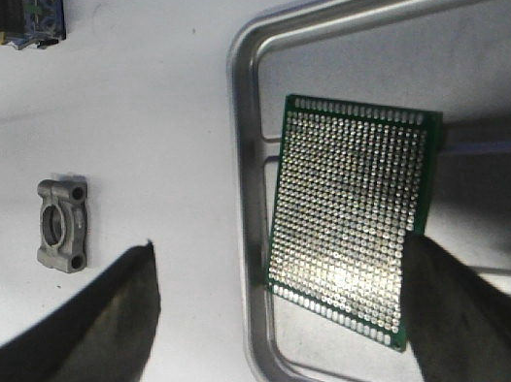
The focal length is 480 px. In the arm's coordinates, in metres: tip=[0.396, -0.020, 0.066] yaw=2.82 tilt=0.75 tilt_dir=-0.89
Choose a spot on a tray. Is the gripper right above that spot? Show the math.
Tray: pixel (471, 38)
Spot straight below the gripper: (385, 241)
Error right in the image ≈ 0.029 m
Error up in the image ≈ 0.064 m
Image right, in the arm's axes = (cos(yaw), sin(yaw)) = (cos(2.82), sin(2.82)) = (-0.949, 0.316)
Image up, in the arm's axes = (-sin(yaw), cos(yaw)) = (-0.316, -0.949)
Move = error right * image right + error up * image up = 0.029 * (-0.949, 0.316) + 0.064 * (-0.316, -0.949) = (-0.048, -0.052) m
Goal = tip + move = (0.396, -0.020) + (-0.048, -0.052) = (0.348, -0.072) m
Length of the move = sqrt((-0.048)^2 + (-0.052)^2) = 0.071 m
Lined up (within 0.02 m)? 0.071 >= 0.02, so no
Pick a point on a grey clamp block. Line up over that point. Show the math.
Grey clamp block: pixel (63, 209)
Spot straight below the gripper: (385, 241)
Error right in the image ≈ -0.200 m
Error up in the image ≈ 0.001 m
Image right, in the arm's axes = (cos(yaw), sin(yaw)) = (cos(2.82), sin(2.82)) = (-0.949, 0.316)
Image up, in the arm's axes = (-sin(yaw), cos(yaw)) = (-0.316, -0.949)
Move = error right * image right + error up * image up = -0.200 * (-0.949, 0.316) + 0.001 * (-0.316, -0.949) = (0.189, -0.064) m
Goal = tip + move = (0.396, -0.020) + (0.189, -0.064) = (0.585, -0.084) m
Length of the move = sqrt(0.189^2 + (-0.064)^2) = 0.200 m
Lined up already (within 0.02 m)? 0.200 >= 0.02, so no
